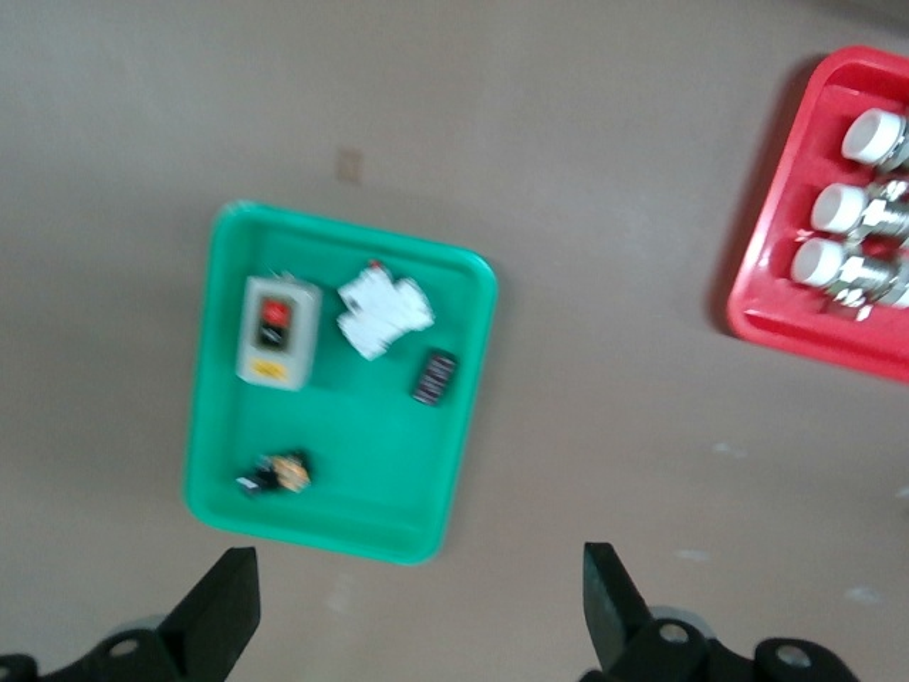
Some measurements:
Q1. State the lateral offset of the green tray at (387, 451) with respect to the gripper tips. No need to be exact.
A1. Left by 7 cm

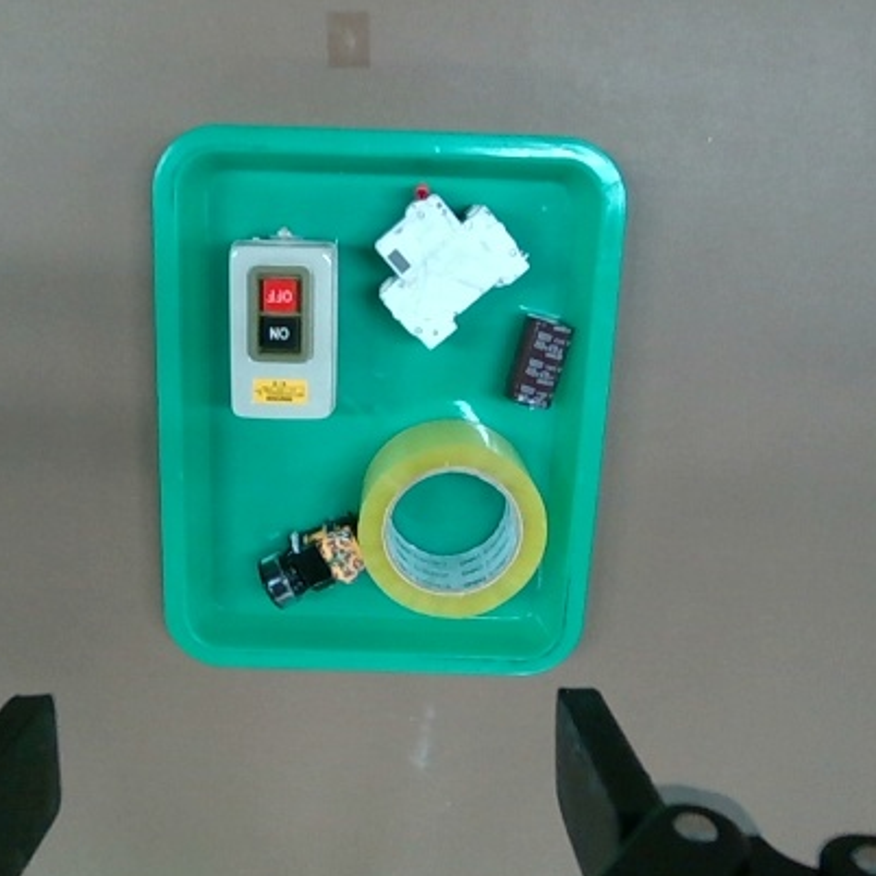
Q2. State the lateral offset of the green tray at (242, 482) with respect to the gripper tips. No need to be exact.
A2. Left by 7 cm

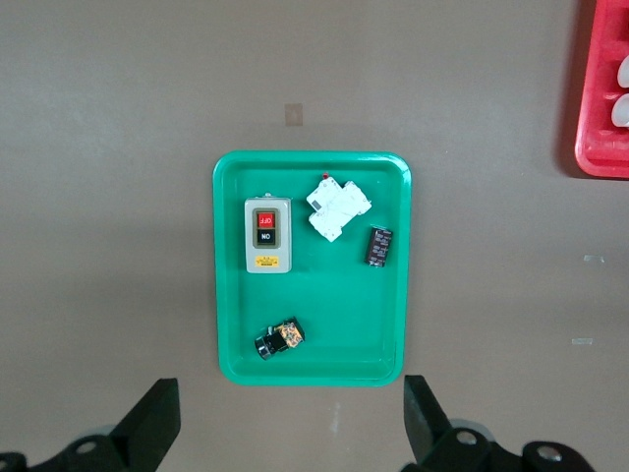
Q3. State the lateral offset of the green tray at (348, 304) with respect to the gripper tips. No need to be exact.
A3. Right by 5 cm

